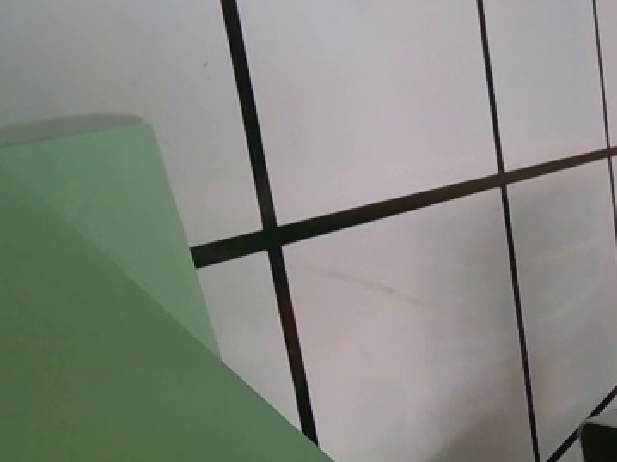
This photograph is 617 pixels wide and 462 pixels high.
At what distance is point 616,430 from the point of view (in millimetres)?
159

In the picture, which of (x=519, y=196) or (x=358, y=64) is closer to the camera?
(x=358, y=64)

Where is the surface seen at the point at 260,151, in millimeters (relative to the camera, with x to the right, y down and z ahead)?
(-9, -15, 137)

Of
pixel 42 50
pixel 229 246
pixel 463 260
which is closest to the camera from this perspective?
pixel 42 50

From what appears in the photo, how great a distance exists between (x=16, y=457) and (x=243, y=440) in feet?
0.09

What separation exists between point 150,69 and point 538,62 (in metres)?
0.16

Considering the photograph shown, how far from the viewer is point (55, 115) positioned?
0.353 ft

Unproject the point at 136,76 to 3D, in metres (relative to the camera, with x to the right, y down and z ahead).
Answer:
(-0.028, -0.025, 0.118)

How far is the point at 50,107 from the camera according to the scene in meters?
0.11

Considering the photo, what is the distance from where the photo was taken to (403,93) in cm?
17.3

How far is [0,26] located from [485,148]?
0.456 ft

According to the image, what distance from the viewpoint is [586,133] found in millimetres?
264

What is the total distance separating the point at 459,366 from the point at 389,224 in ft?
0.16

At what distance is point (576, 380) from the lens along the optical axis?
244mm

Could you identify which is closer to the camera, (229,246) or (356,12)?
(229,246)

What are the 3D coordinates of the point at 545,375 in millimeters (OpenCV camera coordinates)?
(82, 50, 226)

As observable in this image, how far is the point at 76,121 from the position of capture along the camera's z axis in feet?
0.36

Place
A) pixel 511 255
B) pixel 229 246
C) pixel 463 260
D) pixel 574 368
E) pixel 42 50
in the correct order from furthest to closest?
1. pixel 574 368
2. pixel 511 255
3. pixel 463 260
4. pixel 229 246
5. pixel 42 50

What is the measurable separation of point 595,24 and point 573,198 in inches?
3.09

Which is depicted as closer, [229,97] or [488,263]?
[229,97]

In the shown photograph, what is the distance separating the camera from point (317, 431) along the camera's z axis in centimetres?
14.2

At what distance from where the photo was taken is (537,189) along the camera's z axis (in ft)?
0.75

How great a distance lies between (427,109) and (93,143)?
9.7cm
